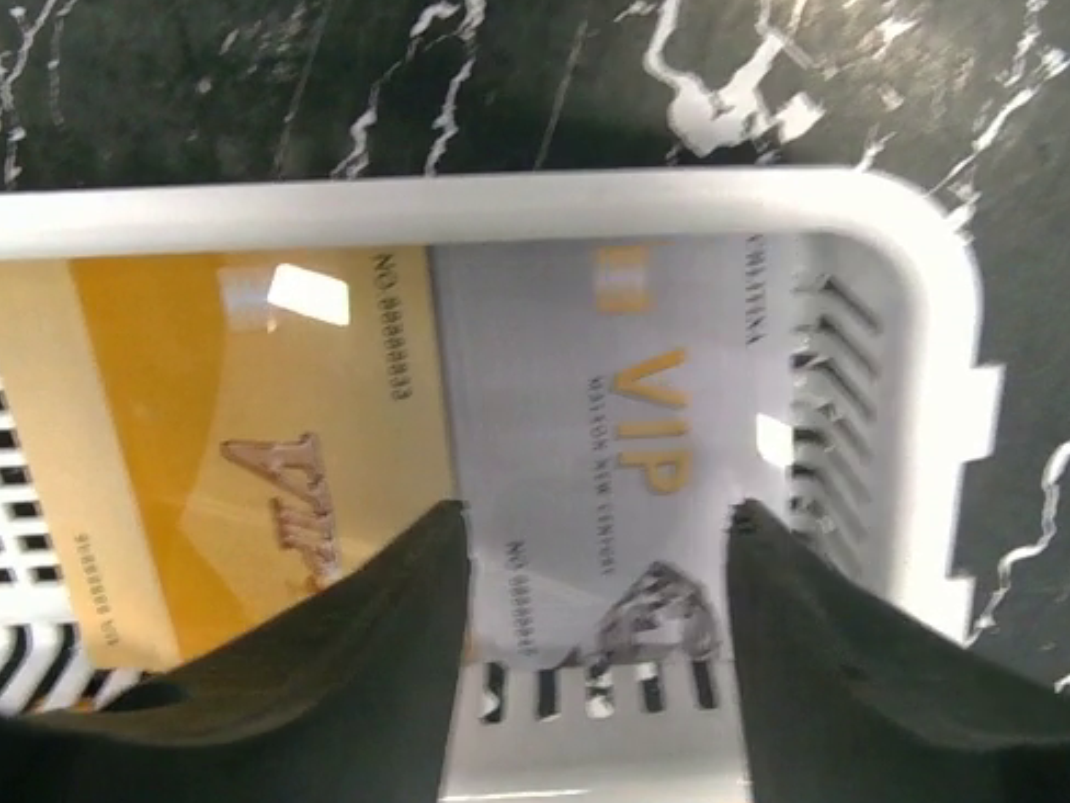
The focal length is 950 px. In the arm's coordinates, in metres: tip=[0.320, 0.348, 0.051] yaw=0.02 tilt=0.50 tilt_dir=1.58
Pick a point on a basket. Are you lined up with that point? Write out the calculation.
Basket: at (575, 742)
Going straight down, the gripper lands at: (594, 472)
Error right in the picture ≈ -0.004 m
Error up in the picture ≈ -0.044 m
Picture right, in the arm's axes = (cos(yaw), sin(yaw)) = (cos(0.02), sin(0.02)) = (1.000, 0.020)
Picture up, in the arm's axes = (-sin(yaw), cos(yaw)) = (-0.020, 1.000)
Move = error right × picture right + error up × picture up = -0.004 × (1.000, 0.020) + (-0.044) × (-0.020, 1.000) = (-0.003, -0.044) m
Goal = tip + move = (0.320, 0.348) + (-0.003, -0.044) = (0.317, 0.304) m
Distance to move = √((-0.003)² + (-0.044)²) = 0.044 m
Lined up (within 0.02 m)? 0.044 ≥ 0.02, so no
